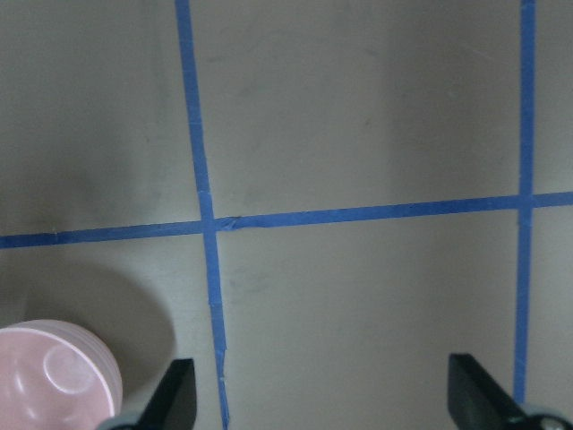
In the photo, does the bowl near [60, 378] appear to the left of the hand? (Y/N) Y.
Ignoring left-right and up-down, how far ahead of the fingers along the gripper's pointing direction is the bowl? Approx. 20.6 cm.
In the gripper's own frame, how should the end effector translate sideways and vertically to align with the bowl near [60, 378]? Left: 22.3 cm and down: 11.3 cm.
